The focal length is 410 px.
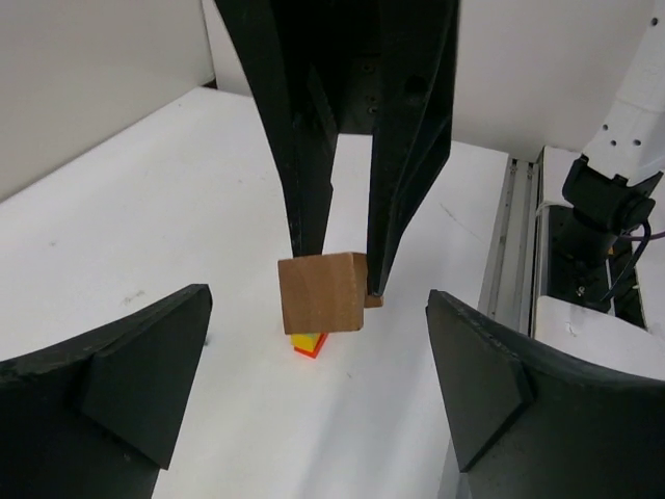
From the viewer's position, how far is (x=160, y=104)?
2.796 ft

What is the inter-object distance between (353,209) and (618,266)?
36.7 centimetres

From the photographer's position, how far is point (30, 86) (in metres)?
0.60

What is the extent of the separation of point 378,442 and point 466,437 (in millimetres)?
294

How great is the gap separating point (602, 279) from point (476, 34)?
18.00 inches

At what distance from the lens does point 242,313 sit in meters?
0.47

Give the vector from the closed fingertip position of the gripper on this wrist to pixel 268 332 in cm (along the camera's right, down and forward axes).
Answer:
(-6.5, 7.1, 30.7)

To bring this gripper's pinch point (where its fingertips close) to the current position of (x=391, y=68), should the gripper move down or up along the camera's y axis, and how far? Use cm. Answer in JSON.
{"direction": "up", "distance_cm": 7.4}

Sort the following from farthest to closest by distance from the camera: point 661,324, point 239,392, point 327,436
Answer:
point 661,324
point 239,392
point 327,436

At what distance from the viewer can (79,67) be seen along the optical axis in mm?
662

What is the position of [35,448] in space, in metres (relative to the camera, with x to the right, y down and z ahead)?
(-0.048, 0.032, 0.065)

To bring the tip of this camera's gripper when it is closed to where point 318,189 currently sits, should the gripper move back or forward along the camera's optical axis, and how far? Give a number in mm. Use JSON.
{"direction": "forward", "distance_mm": 23}

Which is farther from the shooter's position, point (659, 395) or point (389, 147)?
point (389, 147)

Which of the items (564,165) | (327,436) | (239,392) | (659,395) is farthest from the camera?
(564,165)

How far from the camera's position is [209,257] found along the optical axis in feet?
1.76

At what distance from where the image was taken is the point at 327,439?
1.224ft

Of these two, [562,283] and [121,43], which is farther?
[121,43]

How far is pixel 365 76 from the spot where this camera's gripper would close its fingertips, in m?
0.09

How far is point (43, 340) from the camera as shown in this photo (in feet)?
1.44

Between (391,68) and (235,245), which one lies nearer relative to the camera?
(391,68)

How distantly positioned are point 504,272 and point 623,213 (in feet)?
0.50

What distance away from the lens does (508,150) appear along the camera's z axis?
2.631ft

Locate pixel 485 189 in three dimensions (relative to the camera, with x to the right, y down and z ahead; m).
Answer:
(0.253, -0.105, 0.673)

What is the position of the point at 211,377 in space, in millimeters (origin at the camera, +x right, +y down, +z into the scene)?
(-123, 127, 413)

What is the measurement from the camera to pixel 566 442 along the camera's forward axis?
62mm

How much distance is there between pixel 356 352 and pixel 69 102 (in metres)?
0.62

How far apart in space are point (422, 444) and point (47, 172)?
2.303ft
